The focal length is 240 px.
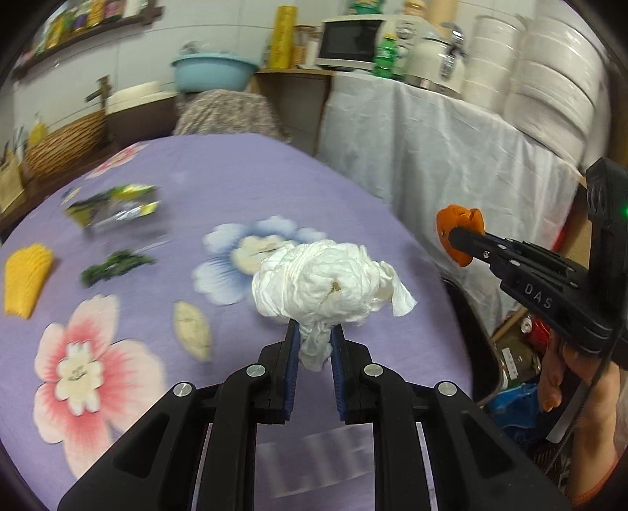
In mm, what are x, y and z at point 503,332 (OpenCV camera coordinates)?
(527, 191, 506)

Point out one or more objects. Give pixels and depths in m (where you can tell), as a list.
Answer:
- yellow foam sleeve (28, 275)
- blue basin (211, 70): 0.547 m
- purple flowered tablecloth (220, 184): 0.310 m
- crumpled white tissue (325, 283): 0.108 m
- microwave (349, 43)
- white-draped counter (431, 157): 0.481 m

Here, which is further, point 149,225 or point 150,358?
point 149,225

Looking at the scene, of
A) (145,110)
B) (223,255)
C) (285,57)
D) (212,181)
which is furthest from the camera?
(285,57)

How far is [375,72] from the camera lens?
1.700 feet

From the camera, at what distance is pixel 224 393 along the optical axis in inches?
2.45

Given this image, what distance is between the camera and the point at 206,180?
1.034 ft

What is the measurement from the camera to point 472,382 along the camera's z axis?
0.513 ft

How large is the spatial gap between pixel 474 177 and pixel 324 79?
2.620ft

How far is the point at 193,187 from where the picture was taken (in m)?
0.298

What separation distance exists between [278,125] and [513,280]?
94.6cm

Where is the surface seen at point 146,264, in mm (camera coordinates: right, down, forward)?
(-164, 0, 195)

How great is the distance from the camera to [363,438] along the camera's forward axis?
12.1 cm

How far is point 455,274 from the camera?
0.495m

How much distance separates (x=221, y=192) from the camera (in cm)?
29.7

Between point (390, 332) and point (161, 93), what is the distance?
0.771 m

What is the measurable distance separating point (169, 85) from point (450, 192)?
116.0cm

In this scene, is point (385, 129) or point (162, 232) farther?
point (385, 129)
